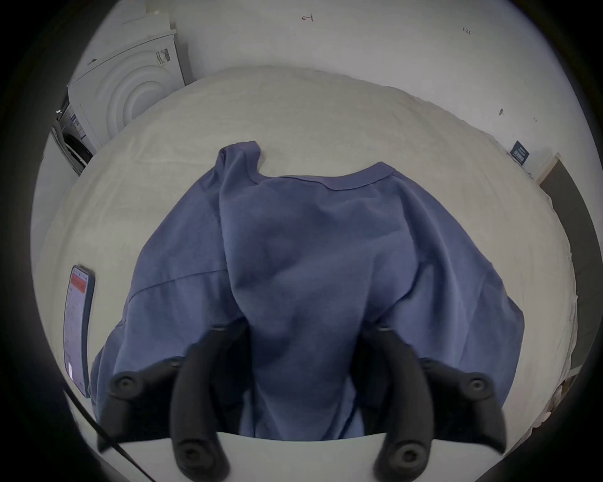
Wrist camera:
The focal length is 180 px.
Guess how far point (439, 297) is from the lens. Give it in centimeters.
12.5cm.
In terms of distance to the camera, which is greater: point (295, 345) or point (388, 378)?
Point (295, 345).
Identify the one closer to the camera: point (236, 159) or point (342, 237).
Point (342, 237).
